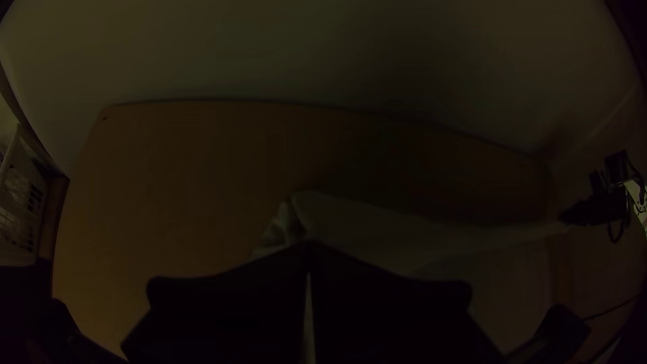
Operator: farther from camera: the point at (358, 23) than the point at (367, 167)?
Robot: no
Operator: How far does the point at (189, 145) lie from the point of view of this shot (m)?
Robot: About 0.272 m.
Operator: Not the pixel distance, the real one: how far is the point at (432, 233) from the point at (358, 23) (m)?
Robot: It's about 0.264 m.
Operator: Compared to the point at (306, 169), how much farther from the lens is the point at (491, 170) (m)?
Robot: About 0.079 m.
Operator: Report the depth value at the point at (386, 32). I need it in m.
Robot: Approximately 0.240 m.
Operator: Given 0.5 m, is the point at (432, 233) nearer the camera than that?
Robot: yes
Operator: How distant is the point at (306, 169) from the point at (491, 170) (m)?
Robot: Estimated: 0.380 m.
